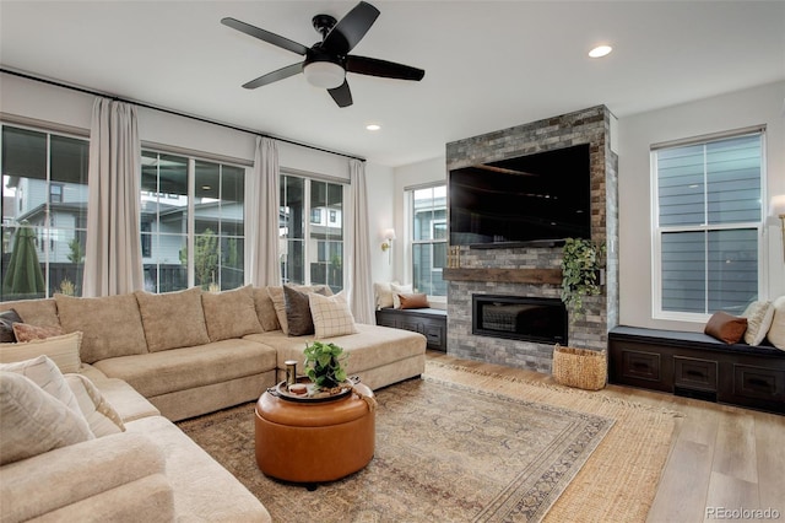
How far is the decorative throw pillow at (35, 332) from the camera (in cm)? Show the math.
Endpoints: (13, 332), (62, 332)
True size ≈ 30.9 cm
Size in pixels = 62 − 13 = 49 px
Focal length ≈ 410 px
Depth = focal length × true size / size in pixels = 410 × 30.9 / 49 = 258.6 cm
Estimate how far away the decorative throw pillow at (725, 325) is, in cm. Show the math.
Endpoints: (707, 321), (745, 333)
True size ≈ 33.7 cm
Size in pixels = √((745 − 707)² + (333 − 321)²) = 40 px
Depth = focal length × true size / size in pixels = 410 × 33.7 / 40 = 345.4 cm
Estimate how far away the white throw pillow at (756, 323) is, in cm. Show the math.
Endpoints: (757, 300), (757, 346)
True size ≈ 37.2 cm
Size in pixels = 346 − 300 = 46 px
Depth = focal length × true size / size in pixels = 410 × 37.2 / 46 = 331.6 cm
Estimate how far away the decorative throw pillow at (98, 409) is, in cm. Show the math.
Endpoints: (77, 373), (111, 434)
True size ≈ 26.6 cm
Size in pixels = √((111 − 77)² + (434 − 373)²) = 70 px
Depth = focal length × true size / size in pixels = 410 × 26.6 / 70 = 155.8 cm
